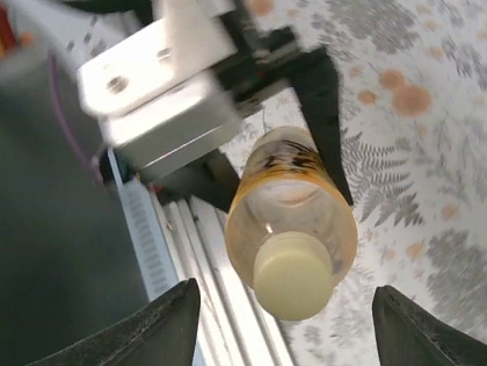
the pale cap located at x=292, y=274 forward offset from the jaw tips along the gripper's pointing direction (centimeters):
1.4
